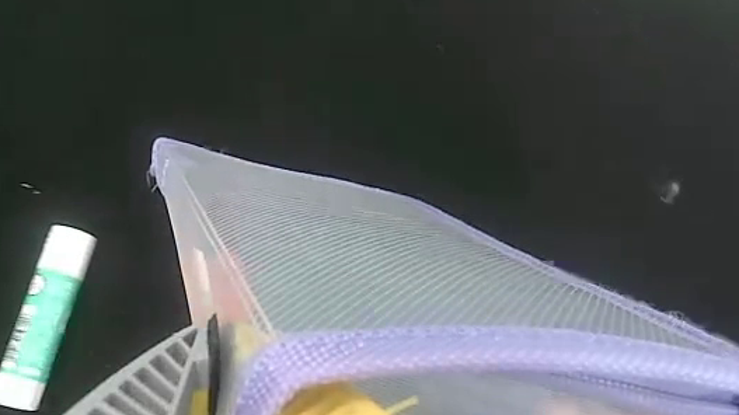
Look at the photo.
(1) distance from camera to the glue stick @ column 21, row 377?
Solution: approximately 28.5 cm
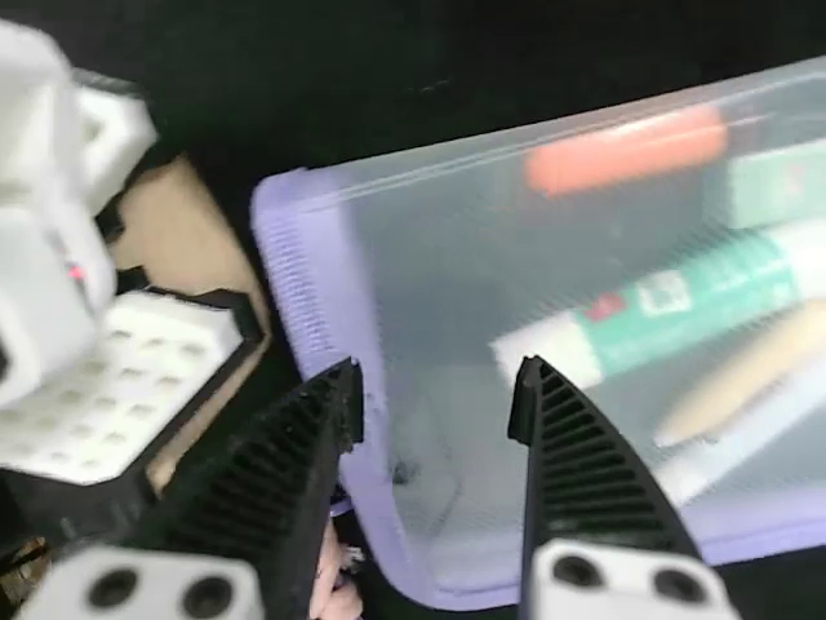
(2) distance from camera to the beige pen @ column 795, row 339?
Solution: approximately 15.7 cm
